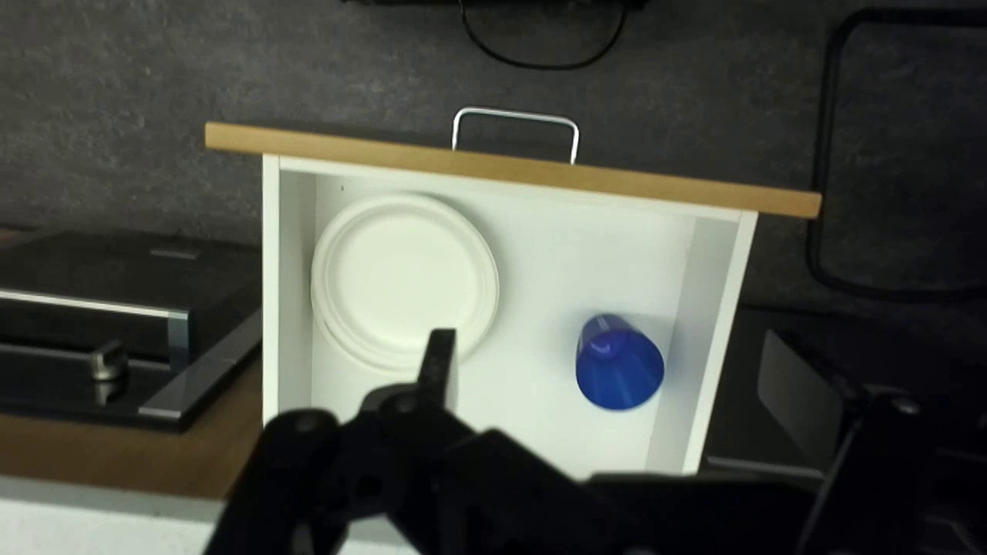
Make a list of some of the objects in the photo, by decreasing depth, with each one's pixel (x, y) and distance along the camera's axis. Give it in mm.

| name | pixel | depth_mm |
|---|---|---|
| white plate | [389, 271] | 546 |
| blue plastic cup | [618, 368] | 495 |

